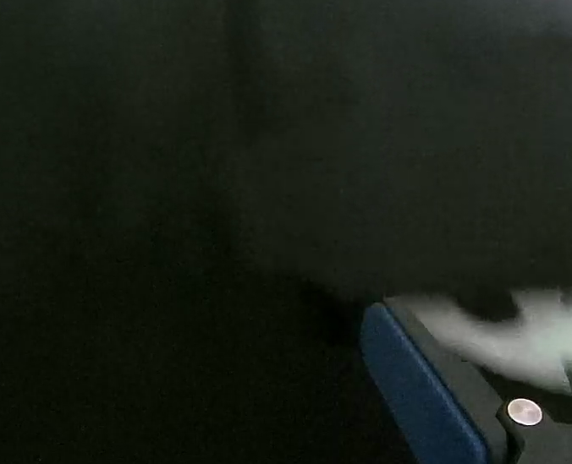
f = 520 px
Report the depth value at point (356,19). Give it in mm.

Roughly 228 millimetres.

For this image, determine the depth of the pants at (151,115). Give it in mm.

I'd say 181 millimetres.

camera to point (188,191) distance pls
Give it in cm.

About 16.9 centimetres from the camera.

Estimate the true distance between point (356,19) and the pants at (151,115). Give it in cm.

About 11.1 centimetres apart.

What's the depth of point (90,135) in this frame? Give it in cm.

The camera is 17.0 centimetres from point (90,135).

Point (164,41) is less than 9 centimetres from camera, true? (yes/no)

no

